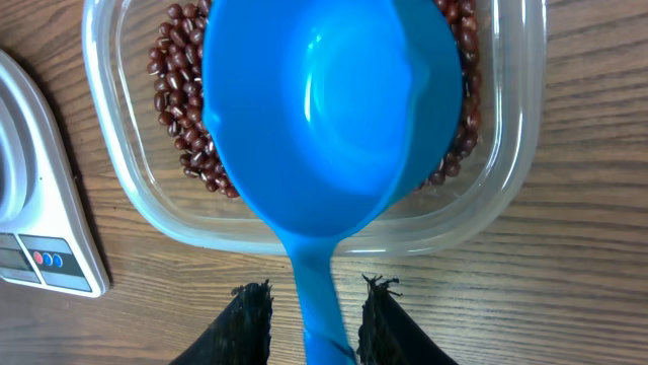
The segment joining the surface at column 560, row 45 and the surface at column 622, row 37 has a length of 2.0 centimetres.
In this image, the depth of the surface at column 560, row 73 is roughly 13.6 centimetres.
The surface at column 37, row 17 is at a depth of 23.8 centimetres.
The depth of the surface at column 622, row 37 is 12.7 centimetres.
